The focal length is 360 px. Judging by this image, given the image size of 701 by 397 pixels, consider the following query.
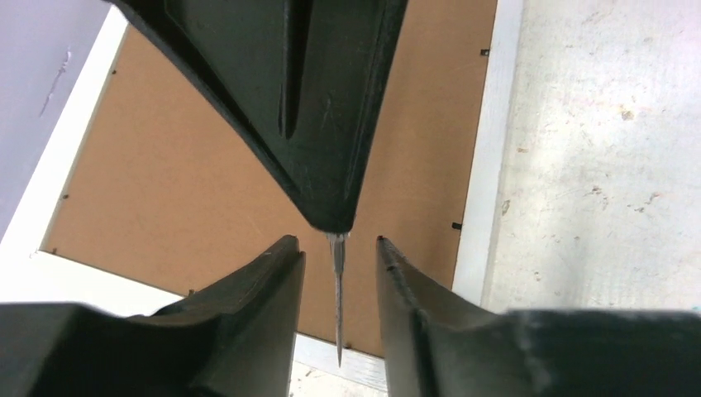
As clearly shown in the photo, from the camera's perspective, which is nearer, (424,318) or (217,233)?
(424,318)

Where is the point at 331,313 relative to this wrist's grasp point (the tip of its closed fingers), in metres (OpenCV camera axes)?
(-0.007, 0.058, 0.093)

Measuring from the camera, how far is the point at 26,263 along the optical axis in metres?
0.40

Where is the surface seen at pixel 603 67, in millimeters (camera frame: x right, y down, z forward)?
(174, -93, 242)

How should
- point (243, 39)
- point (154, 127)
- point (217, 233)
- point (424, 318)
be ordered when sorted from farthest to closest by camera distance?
point (154, 127) → point (217, 233) → point (243, 39) → point (424, 318)

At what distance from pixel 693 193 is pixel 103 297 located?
0.45 meters

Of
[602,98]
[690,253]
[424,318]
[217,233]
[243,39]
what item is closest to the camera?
[424,318]

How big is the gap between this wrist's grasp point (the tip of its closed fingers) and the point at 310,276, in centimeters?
11.3

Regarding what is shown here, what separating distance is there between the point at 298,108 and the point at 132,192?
0.32m

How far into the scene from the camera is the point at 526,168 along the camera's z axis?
24.2 cm

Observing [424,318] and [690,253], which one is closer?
[424,318]

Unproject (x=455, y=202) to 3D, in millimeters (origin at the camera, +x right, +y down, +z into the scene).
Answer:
(70, -1, 233)

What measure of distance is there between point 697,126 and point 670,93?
25 mm

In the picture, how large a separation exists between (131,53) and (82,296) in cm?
26.9

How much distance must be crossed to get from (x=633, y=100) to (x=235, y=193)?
0.29 metres

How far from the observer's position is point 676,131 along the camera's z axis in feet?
0.71

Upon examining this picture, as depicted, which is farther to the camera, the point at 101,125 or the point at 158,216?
the point at 101,125

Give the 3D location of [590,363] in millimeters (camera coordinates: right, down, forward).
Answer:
(21, 14, 30)

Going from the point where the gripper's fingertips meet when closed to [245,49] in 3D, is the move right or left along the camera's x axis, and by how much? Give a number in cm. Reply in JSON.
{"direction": "left", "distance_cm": 2.0}

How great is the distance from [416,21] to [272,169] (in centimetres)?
23.2

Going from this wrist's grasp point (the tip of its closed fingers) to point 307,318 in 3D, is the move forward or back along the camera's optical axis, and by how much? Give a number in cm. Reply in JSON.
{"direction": "forward", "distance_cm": 9.8}

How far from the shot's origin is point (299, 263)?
14.1cm

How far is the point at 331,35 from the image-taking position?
0.276ft

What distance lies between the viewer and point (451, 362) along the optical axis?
4.7 centimetres

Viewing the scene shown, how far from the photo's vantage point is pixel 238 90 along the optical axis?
93mm

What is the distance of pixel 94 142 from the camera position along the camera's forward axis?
0.39 meters

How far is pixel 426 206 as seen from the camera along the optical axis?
239mm
